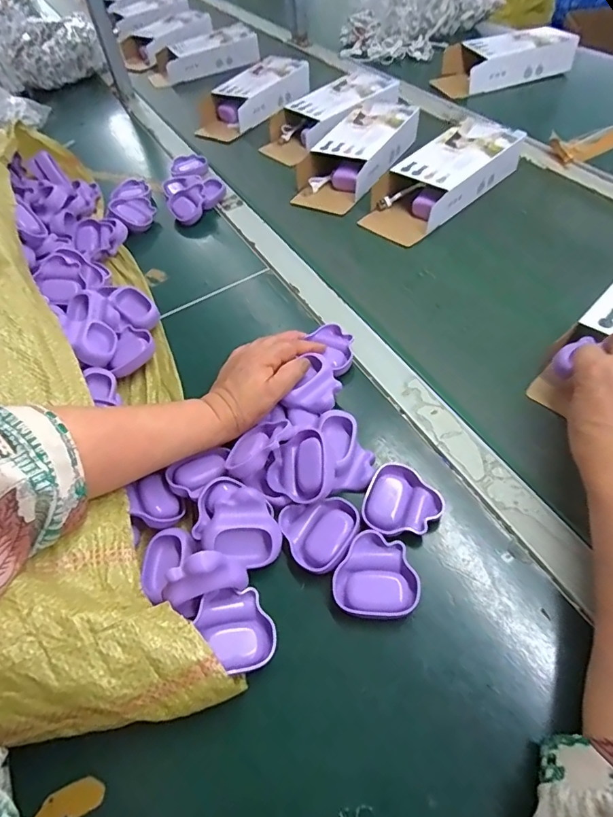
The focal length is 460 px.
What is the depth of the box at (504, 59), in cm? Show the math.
Edges: (430, 81), (577, 48)
Actual size ≈ 28.2 cm
Size in pixels = √((577 - 430)² + (81 - 48)²) = 151 px
Distance = focal length · actual size / size in pixels = 460 · 28.2 / 151 = 85.9 cm
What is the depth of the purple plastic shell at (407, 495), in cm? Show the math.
Edges: (362, 504), (444, 504)
Actual size ≈ 7.0 cm
Size in pixels = 444 - 362 = 82 px
Distance = focal length · actual size / size in pixels = 460 · 7.0 / 82 = 39.3 cm
